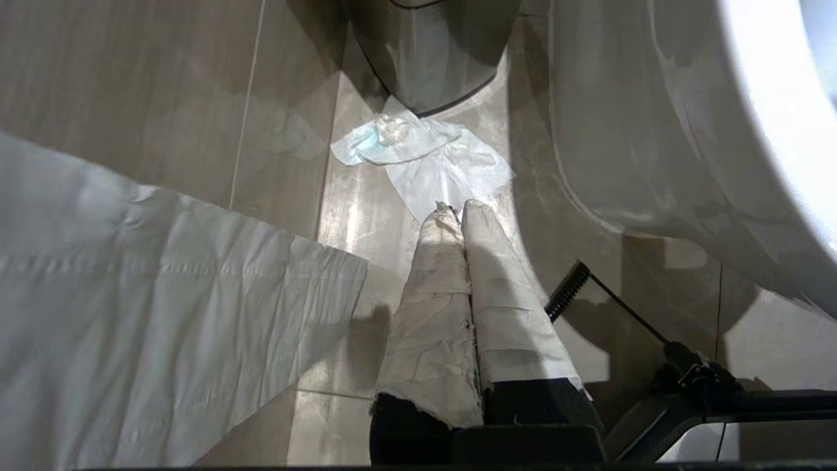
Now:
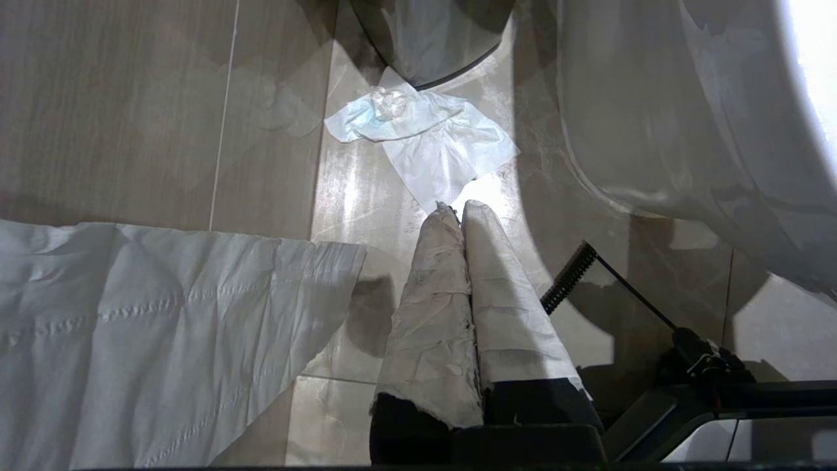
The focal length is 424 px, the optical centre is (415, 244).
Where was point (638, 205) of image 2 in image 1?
[629, 225]
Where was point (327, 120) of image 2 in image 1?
[333, 145]
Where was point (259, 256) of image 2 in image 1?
[278, 247]
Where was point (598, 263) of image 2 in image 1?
[592, 281]
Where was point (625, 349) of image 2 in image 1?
[620, 366]
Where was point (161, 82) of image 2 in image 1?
[192, 100]
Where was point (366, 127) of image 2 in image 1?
[370, 151]
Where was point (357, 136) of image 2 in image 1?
[361, 159]
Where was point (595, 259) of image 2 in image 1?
[588, 277]
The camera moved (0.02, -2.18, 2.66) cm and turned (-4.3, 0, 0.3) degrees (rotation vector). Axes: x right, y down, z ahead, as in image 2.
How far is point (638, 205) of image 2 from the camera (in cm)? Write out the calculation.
In image 1: (629, 225)
Lens distortion: small
Without the rotation = (629, 225) rotated by (4.3, 0, -0.3) degrees = (630, 192)
Disparity in y = 192 − 205 = -13 px
Pixels from centre = 192 − 244 = -52 px
Depth = (focal length × move down − pixels from centre × move ahead) / disparity = (424 × (-2.18) − (-52) × 2.66) / (-13) = (-924.32 − (-138.32)) / (-13) = -786 / (-13) = 60.5 cm
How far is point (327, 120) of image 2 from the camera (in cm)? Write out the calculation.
In image 1: (333, 145)
Lens distortion: small
Without the rotation = (333, 145) rotated by (4.3, 0, -0.3) degrees = (331, 111)
Disparity in y = 111 − 120 = -9 px, too small to triangulate
Estimated depth ≈ 63.9 cm
